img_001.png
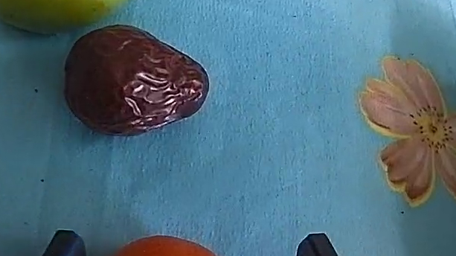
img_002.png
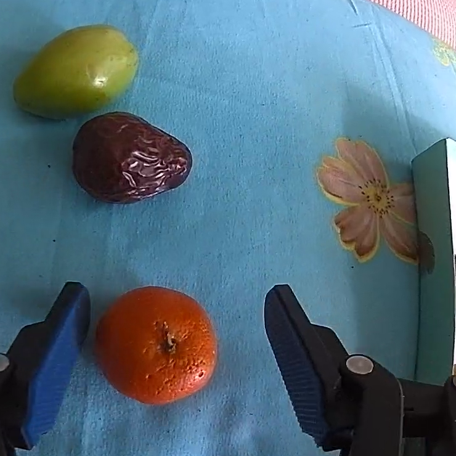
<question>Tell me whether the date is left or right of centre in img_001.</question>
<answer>left</answer>
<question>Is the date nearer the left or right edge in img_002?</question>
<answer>left</answer>
